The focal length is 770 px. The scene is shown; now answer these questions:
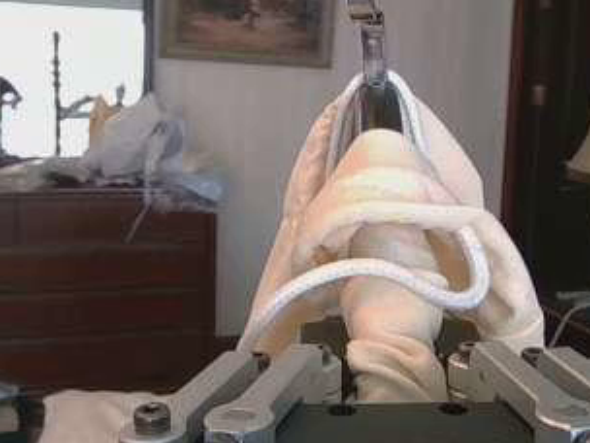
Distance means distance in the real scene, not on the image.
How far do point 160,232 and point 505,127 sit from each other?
188.4 centimetres

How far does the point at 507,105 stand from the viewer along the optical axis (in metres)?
3.867

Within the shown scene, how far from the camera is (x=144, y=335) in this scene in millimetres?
3129

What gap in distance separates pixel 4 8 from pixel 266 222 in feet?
4.822

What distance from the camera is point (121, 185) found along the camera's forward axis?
3.026m

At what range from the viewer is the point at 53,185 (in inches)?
117.28

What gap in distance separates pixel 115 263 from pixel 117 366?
41.8 centimetres

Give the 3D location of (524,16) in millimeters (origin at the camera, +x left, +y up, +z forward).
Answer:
(-1150, 1023, 3694)

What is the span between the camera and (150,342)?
10.314 ft

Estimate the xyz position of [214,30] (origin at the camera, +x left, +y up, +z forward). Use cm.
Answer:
(36.1, 86.6, 342.7)

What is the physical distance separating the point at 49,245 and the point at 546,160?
239.8cm

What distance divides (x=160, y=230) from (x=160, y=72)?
30.79 inches

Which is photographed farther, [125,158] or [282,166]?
[282,166]

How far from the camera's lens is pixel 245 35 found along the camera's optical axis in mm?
3470

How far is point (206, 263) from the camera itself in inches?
123.52

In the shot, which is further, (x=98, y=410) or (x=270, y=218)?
(x=270, y=218)

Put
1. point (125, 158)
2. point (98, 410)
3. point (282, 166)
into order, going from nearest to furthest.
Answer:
point (98, 410)
point (125, 158)
point (282, 166)

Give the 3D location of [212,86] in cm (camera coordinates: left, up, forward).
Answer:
(37.3, 61.8, 348.4)

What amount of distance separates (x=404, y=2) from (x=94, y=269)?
190.8 cm

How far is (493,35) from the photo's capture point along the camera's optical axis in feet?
12.425

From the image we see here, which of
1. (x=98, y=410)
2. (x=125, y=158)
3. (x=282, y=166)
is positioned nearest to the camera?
(x=98, y=410)

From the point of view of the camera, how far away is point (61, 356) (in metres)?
3.054
